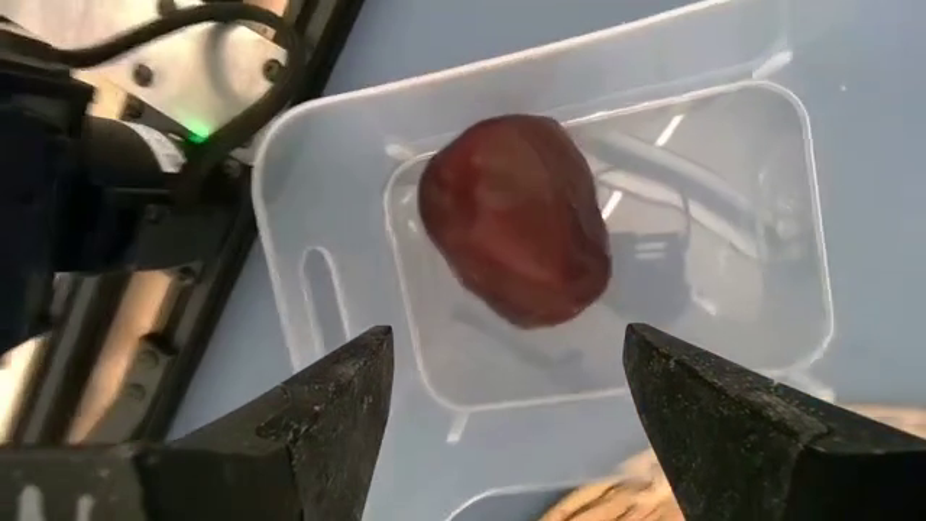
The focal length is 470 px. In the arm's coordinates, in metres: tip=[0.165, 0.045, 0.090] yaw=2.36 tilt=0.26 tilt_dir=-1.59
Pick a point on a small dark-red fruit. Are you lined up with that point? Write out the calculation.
Small dark-red fruit: pixel (517, 220)
Going straight down, the gripper lands at: (522, 305)
Gap right in the image: about -0.001 m
Gap up in the image: about 0.027 m
Image right, in the arm's axes = (cos(yaw), sin(yaw)) = (cos(2.36), sin(2.36)) = (-0.710, 0.704)
Image up, in the arm's axes = (-sin(yaw), cos(yaw)) = (-0.704, -0.710)
Move = gap right * image right + gap up * image up = -0.001 * (-0.710, 0.704) + 0.027 * (-0.704, -0.710) = (-0.018, -0.020) m
New position = tip + move = (0.165, 0.045) + (-0.018, -0.020) = (0.147, 0.025) m
Distance to move = sqrt((-0.018)^2 + (-0.020)^2) = 0.027 m
Lined up (within 0.02 m)? 0.027 >= 0.02, so no
